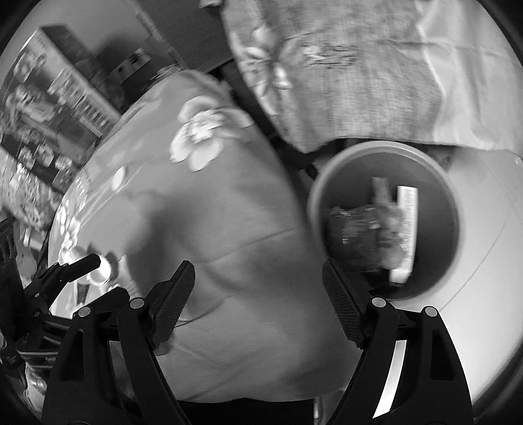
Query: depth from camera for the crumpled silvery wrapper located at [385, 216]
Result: around 0.244 m
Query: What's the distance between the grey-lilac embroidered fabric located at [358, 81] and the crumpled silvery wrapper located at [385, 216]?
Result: around 0.233 m
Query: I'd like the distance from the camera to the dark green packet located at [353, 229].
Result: around 0.261 m
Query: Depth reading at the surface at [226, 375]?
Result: around 0.142 m
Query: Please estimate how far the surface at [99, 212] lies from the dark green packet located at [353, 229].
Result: around 0.512 m
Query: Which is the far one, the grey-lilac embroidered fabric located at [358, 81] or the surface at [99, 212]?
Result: the surface at [99, 212]
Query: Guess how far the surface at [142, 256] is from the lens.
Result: around 0.239 m
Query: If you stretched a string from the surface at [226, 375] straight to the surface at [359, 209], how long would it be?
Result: around 0.283 m
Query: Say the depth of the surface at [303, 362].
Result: around 0.131 m
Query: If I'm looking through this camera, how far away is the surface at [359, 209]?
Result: around 0.285 m
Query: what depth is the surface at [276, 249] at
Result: around 0.181 m
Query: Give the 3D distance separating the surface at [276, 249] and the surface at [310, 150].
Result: around 0.398 m
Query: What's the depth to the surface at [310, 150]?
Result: around 0.507 m
